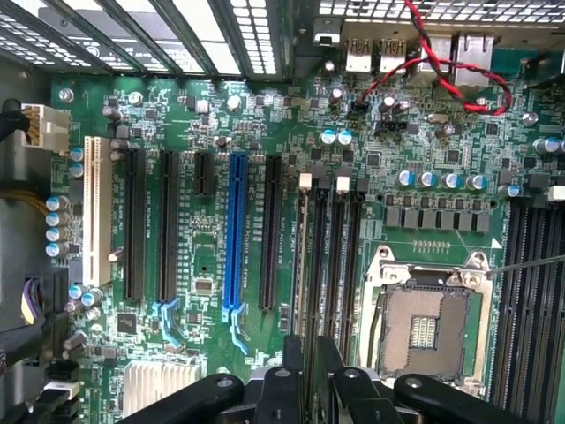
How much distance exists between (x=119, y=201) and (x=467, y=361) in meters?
0.234

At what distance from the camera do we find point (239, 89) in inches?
8.00

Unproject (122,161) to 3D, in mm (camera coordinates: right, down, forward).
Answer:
(-95, -33, 205)

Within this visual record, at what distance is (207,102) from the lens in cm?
20.3

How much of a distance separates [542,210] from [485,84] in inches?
3.35

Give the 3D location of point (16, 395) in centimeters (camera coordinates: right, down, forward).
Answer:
(-16.2, 10.9, 21.0)

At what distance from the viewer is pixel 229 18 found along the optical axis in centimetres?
12.7

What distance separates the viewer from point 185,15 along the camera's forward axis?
0.129 meters

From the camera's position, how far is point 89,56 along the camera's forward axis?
17.8 centimetres

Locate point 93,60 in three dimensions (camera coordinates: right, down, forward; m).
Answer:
(-0.101, -0.083, 0.184)

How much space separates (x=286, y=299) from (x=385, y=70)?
14.1 cm

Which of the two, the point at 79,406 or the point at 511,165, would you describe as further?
the point at 79,406

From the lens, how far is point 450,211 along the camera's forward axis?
0.202m

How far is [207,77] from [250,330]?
154mm

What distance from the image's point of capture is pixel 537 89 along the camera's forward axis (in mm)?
197

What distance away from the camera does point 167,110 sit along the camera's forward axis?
205 millimetres

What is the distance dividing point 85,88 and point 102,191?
0.064m

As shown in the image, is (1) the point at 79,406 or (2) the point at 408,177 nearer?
(2) the point at 408,177

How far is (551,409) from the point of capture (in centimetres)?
20.9

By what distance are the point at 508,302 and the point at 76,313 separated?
10.34 inches
